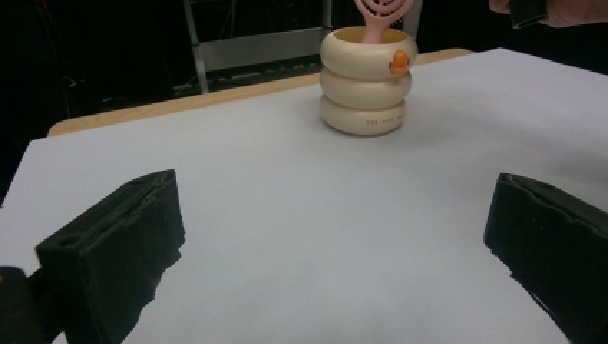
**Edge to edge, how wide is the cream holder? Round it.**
4 inches

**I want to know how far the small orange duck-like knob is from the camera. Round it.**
12 inches

